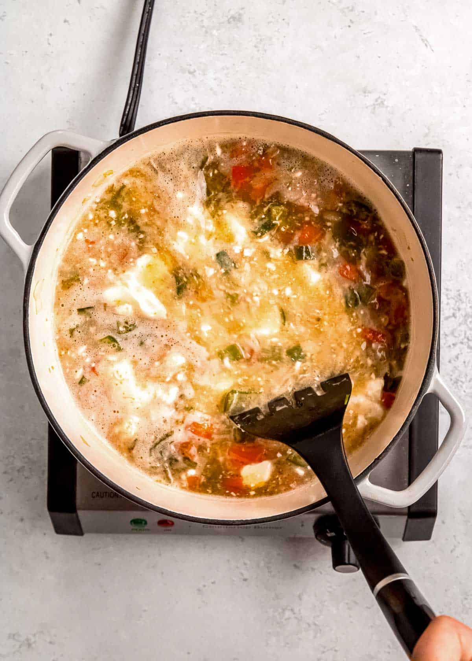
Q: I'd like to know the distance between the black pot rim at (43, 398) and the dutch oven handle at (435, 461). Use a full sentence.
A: distance from the black pot rim at (43, 398) to the dutch oven handle at (435, 461) is roughly 261 millimetres
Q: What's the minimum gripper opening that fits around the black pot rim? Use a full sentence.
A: The real width of the black pot rim is roughly 270 millimetres.
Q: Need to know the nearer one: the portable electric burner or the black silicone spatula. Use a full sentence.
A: Of the portable electric burner and the black silicone spatula, the lower depth value goes to the black silicone spatula.
